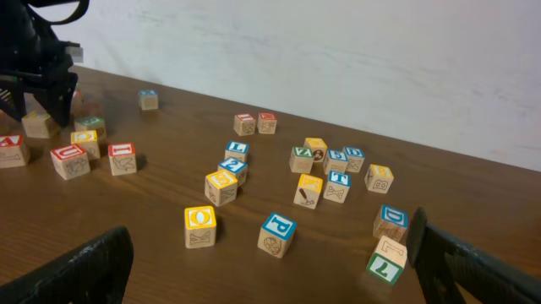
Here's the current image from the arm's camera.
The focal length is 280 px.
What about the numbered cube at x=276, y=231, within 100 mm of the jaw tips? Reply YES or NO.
NO
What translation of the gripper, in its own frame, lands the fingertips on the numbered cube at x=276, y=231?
right by 8 mm, down by 119 mm, forward by 147 mm
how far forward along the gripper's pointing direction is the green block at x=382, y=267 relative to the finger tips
around 137 mm
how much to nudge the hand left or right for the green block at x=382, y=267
right by 118 mm
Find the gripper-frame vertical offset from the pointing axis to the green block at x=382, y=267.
down by 157 mm
